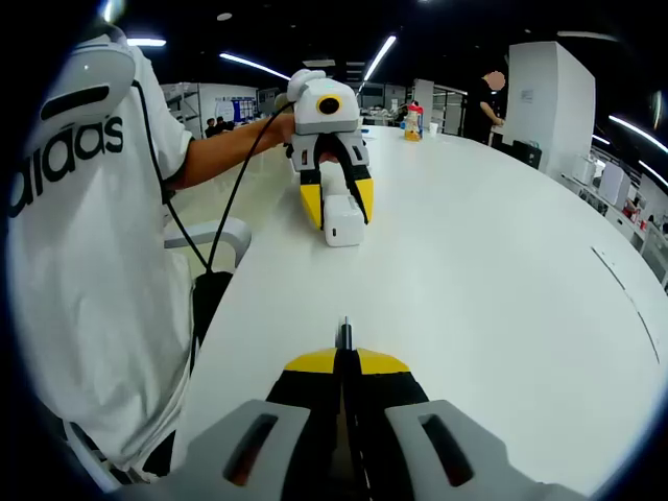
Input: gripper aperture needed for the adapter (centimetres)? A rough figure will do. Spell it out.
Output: Four centimetres
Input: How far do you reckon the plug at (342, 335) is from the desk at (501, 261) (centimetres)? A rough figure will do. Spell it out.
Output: Nineteen centimetres
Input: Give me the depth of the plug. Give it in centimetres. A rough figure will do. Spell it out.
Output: Thirteen centimetres
